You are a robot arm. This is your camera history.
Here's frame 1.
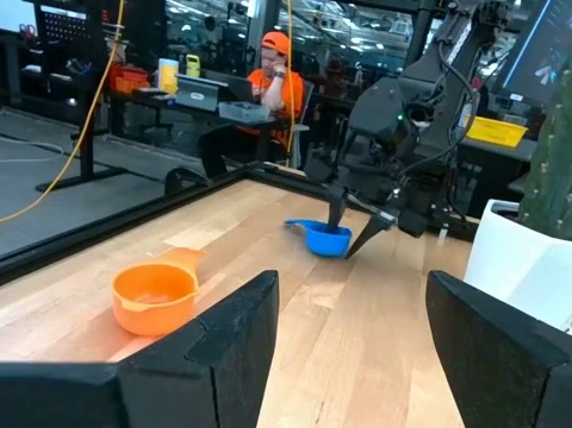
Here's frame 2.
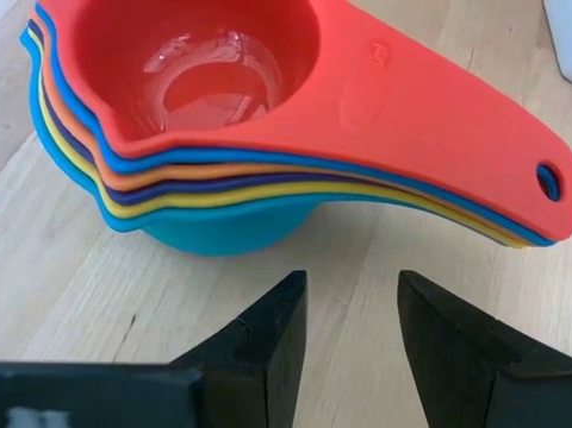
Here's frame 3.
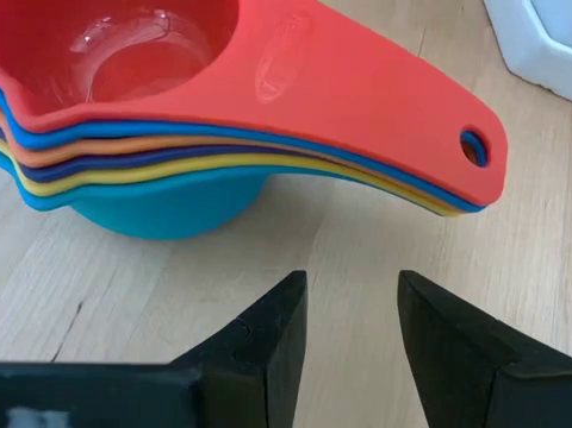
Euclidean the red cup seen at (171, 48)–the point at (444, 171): 0.3 ft
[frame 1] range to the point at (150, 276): 1.2 ft
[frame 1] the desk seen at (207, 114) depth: 6.7 ft
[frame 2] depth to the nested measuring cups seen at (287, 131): 0.3 ft
